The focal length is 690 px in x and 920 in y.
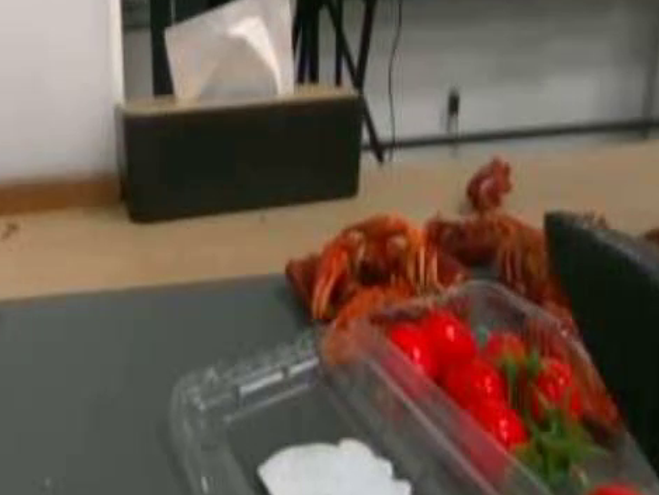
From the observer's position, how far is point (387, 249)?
487 millimetres

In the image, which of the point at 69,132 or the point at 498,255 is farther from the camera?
the point at 69,132

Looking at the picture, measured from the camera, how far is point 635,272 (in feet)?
0.347

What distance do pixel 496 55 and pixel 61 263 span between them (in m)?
2.803

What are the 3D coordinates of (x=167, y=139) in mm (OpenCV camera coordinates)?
(-143, -71, 589)

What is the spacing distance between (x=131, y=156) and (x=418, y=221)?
0.255m

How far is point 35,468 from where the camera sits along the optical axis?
31.1 cm

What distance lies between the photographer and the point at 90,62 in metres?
0.618

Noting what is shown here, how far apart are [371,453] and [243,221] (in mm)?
315

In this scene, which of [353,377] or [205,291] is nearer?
[353,377]

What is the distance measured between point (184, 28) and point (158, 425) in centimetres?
32.6

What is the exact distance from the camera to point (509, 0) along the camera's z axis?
3.041 metres

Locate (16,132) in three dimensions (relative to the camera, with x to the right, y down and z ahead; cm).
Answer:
(-30.0, -8.2, 61.3)

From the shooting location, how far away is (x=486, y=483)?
0.960 feet

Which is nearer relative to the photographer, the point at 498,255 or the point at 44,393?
the point at 44,393

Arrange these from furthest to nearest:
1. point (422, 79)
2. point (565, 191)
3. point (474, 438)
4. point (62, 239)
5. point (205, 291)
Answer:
point (422, 79), point (565, 191), point (62, 239), point (205, 291), point (474, 438)

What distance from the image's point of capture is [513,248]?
49.5 cm

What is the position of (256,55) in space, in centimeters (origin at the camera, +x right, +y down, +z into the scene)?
(-7.0, -13.5, 63.4)

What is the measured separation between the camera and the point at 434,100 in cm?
304.5

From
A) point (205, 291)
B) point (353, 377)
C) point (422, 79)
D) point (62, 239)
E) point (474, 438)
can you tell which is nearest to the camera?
point (474, 438)

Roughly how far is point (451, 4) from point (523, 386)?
2.756 metres

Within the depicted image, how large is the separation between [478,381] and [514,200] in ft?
1.171

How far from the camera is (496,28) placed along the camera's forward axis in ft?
10.024
